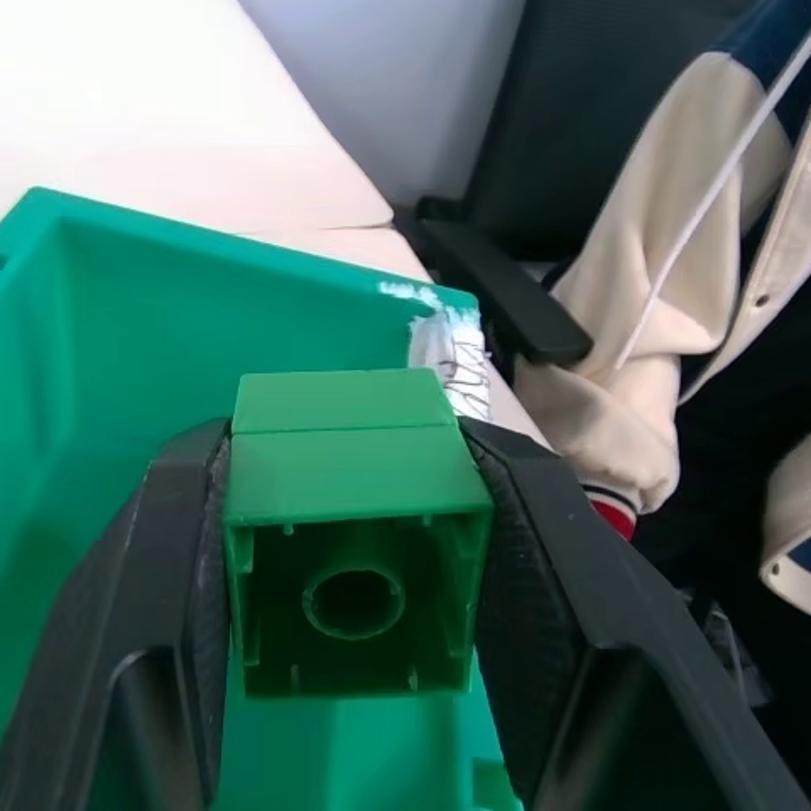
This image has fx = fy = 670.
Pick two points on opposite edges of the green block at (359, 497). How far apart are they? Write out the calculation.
Physical span ≈ 4.5 cm
Edges: (359, 372), (359, 693)
Apparent span = 693 - 372 = 321 px
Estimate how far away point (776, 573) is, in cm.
56.8
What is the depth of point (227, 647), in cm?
7.6
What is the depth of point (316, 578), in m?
0.084
